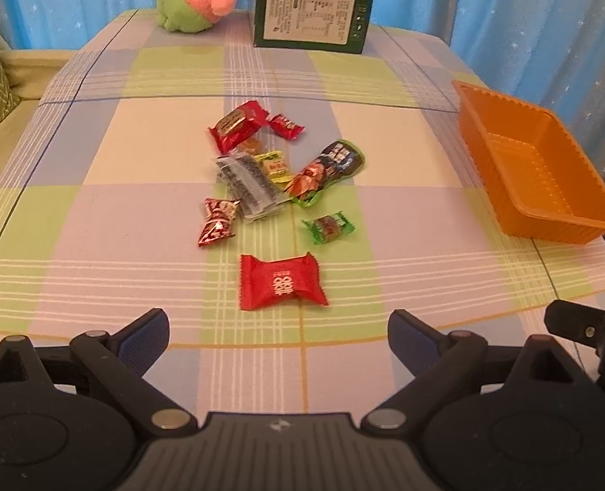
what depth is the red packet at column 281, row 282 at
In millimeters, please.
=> 282 millimeters.
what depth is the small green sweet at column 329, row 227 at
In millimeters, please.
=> 333 millimeters.
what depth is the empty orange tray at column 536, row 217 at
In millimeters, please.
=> 318 millimeters.
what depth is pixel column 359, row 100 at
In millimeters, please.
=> 506 millimeters.
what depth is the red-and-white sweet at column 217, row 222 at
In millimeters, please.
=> 316 millimeters.
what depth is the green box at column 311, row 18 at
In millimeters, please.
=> 548 millimeters.
